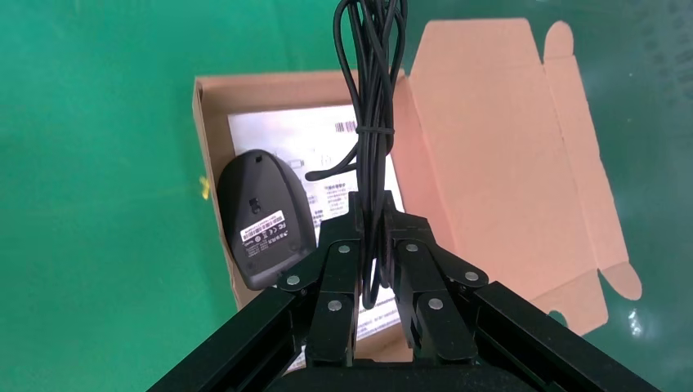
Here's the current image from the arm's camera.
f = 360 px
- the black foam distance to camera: no black foam in this image
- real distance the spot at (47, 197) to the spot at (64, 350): 99 mm
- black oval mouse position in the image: (264, 219)
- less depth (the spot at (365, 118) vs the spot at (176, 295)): the spot at (365, 118)
